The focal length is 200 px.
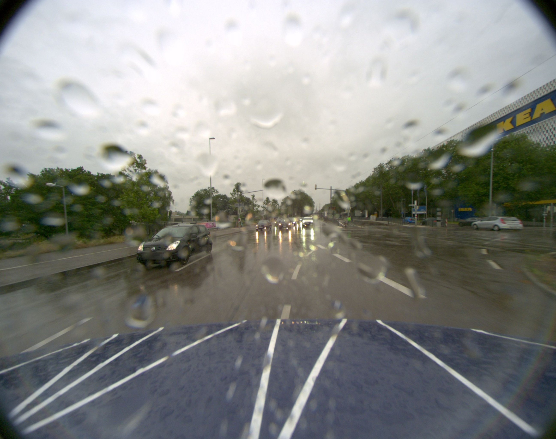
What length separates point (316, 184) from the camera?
29988 millimetres

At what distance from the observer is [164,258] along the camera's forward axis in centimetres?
646

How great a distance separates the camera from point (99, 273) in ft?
21.7

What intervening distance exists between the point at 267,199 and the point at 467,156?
51.9 meters

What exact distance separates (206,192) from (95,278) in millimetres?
68266

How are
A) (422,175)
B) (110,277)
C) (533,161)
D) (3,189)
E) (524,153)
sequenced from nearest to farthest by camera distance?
(110,277)
(3,189)
(533,161)
(524,153)
(422,175)

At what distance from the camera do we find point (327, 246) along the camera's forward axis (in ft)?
36.3

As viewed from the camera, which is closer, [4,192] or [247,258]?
[247,258]

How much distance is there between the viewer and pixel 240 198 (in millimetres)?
32095

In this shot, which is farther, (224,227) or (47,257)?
(224,227)

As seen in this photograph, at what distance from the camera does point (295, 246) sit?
11.5 metres

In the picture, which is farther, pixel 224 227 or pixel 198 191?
pixel 198 191

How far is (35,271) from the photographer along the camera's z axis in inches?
256

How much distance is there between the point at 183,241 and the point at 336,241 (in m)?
9.31

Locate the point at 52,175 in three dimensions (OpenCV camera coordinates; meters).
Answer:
(-33.75, -6.82, 29.13)

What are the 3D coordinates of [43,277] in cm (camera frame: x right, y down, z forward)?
(-716, 171, 594)

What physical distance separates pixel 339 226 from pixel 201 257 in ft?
79.0

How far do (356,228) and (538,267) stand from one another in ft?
63.4

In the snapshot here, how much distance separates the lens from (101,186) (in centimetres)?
3772

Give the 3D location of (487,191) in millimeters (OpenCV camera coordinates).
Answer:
(38230, -5600, 35760)

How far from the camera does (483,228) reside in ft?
68.3

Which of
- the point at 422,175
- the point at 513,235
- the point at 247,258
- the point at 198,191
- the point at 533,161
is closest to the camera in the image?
the point at 247,258

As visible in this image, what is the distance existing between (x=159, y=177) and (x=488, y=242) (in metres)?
63.7
